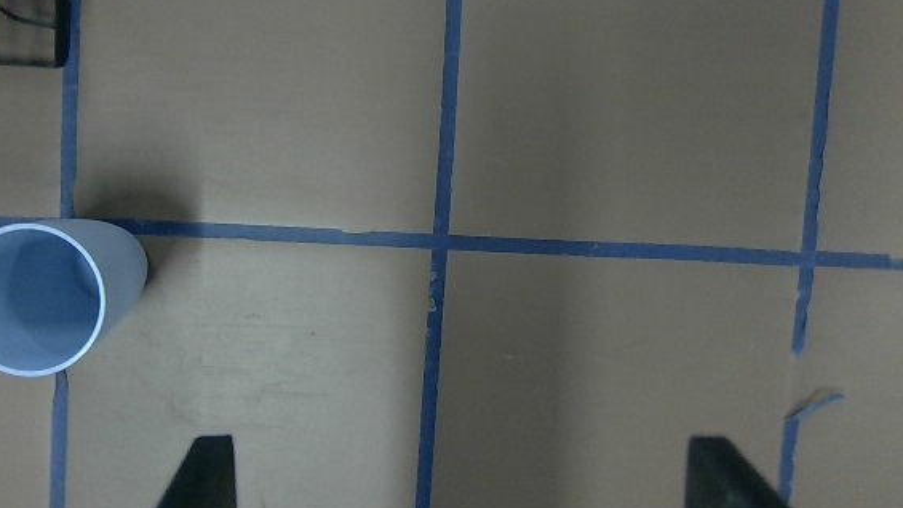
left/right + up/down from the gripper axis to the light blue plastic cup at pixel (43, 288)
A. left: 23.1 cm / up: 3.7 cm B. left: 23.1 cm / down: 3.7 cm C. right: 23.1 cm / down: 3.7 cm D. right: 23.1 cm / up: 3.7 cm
B
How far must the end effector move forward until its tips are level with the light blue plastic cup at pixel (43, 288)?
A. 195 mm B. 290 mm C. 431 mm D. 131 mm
B
